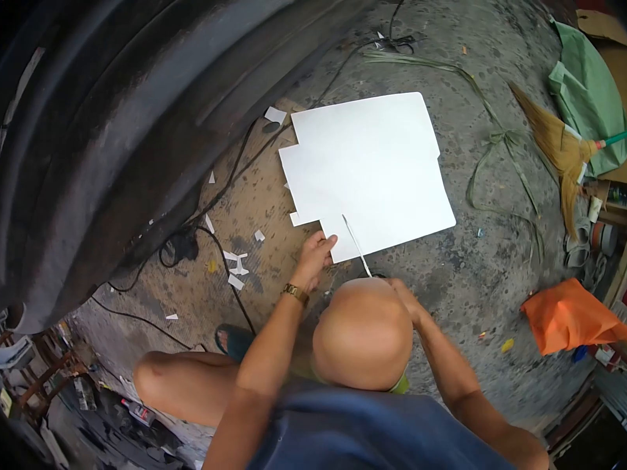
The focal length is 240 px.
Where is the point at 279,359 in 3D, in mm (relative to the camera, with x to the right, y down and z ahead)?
(-56, 199, 348)

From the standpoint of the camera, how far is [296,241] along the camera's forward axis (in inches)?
23.55

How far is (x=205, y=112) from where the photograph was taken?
219mm

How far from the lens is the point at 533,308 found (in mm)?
572

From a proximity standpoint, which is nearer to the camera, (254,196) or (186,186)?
(186,186)

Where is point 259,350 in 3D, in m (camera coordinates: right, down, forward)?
(-0.088, 0.183, 0.343)

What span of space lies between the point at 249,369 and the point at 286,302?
0.14 meters

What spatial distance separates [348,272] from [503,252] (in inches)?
20.55

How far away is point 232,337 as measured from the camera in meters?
0.62

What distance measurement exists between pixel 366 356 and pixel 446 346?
24.8 cm

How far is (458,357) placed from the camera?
343 millimetres

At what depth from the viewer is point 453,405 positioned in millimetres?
306

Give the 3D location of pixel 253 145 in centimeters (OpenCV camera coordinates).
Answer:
(-14.8, -21.9, 54.8)

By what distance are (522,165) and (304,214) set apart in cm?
69.3

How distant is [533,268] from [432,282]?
0.46 meters

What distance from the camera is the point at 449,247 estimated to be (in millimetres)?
596

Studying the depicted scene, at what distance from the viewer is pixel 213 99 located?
211mm

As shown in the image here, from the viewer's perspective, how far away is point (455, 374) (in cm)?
32.2

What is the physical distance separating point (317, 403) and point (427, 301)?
0.48m
